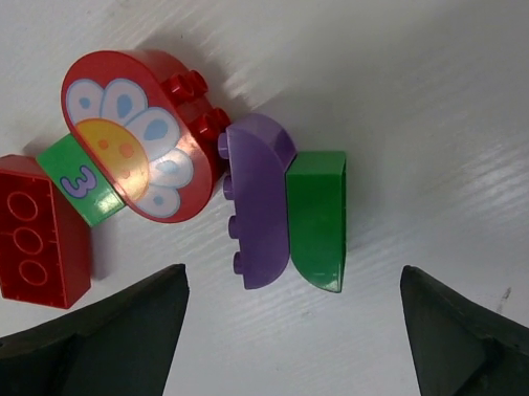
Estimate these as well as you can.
(1) From the camera's view, which side of the red brick at (32, 243) should I push, left or right, to slide it toward the purple brick at (258, 214)?
Solution: left
(2) Which way, left or right, should a helper shove the red brick at (32, 243), as seen by the camera, so the gap between it and the gripper grows?
Solution: left
(3) With a barrier placed midway between the purple brick at (258, 214) and the small green brick at (78, 178), which side of it in the image, left or right, would the arm reach to grab the purple brick at (258, 214)?
Solution: right
